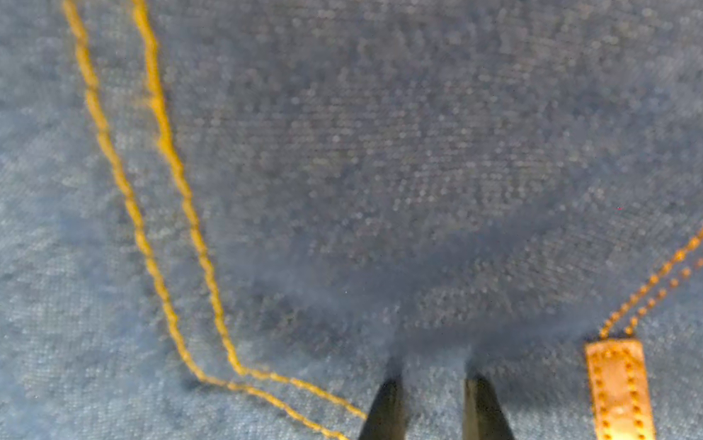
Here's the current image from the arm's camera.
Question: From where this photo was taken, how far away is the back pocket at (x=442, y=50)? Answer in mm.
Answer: about 61 millimeters

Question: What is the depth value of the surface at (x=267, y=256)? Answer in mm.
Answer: about 85 millimeters

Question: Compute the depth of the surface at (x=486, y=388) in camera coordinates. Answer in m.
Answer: about 0.090 meters

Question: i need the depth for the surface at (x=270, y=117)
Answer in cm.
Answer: about 7.1 centimeters

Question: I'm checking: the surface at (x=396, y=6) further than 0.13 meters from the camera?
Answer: no

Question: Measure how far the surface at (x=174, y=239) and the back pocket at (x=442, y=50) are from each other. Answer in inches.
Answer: about 2.1 inches

